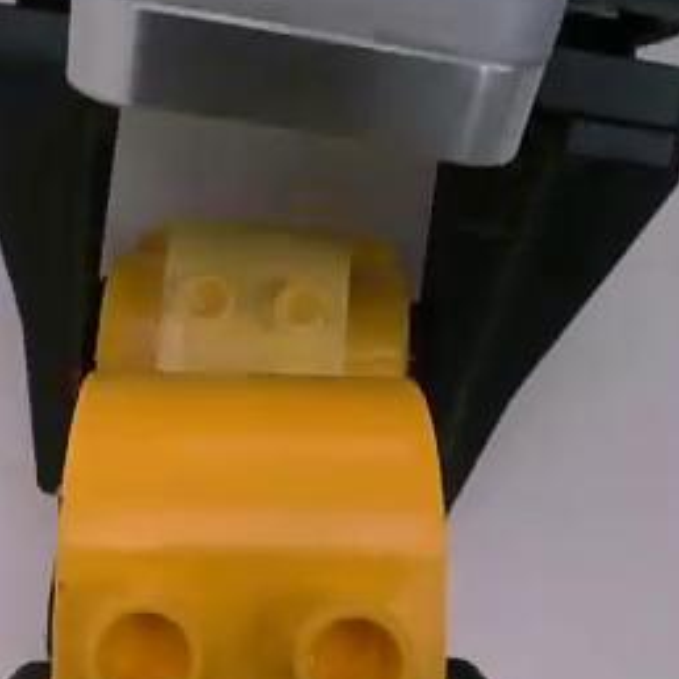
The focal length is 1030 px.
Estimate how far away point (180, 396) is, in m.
0.098
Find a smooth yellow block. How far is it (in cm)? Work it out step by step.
Location: (248, 588)
Opposite edges: (54, 596), (446, 600)
Size in the image = sqrt((446 - 54)^2 + (600 - 596)^2) = 392 px
Actual size: about 3.3 cm
Distance = focal length * actual size / size in the image = 1030 * 3.3 / 392 = 8.7 cm
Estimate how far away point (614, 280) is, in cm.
21.9
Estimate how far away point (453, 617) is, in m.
0.197
